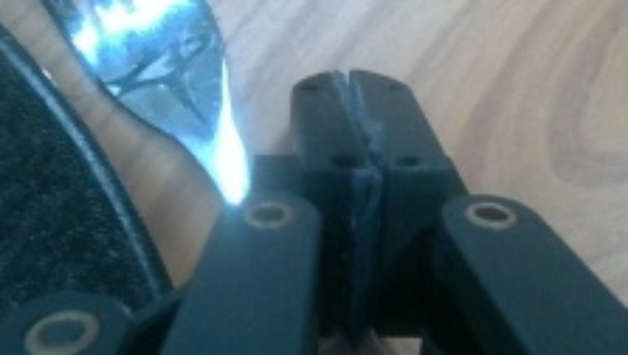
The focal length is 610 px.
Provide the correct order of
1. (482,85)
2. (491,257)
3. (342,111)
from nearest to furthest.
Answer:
1. (491,257)
2. (342,111)
3. (482,85)

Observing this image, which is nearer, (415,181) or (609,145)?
(415,181)

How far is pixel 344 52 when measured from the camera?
0.364 ft

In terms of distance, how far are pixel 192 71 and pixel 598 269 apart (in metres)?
0.083

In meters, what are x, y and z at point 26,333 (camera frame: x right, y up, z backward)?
(-0.029, -0.016, -0.062)

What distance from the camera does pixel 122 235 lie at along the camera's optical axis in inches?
3.28

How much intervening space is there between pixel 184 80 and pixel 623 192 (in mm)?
85

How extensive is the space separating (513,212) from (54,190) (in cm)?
6.2

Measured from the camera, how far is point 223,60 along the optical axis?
0.352 ft

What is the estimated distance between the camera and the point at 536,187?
115 mm

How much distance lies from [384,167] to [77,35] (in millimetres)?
58

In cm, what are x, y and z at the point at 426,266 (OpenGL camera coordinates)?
(1.6, -1.2, -8.5)

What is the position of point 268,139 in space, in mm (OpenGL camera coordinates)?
(-8, 7, -108)

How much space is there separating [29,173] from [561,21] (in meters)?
0.097

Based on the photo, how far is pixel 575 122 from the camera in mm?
117

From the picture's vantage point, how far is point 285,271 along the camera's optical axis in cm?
6.8

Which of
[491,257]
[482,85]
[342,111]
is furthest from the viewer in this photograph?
[482,85]

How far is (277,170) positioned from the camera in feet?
0.290

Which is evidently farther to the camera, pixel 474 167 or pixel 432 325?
pixel 474 167

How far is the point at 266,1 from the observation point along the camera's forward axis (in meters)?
0.110

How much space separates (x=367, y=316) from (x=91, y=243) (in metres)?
0.040

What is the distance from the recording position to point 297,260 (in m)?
0.071

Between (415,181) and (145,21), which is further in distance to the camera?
(145,21)
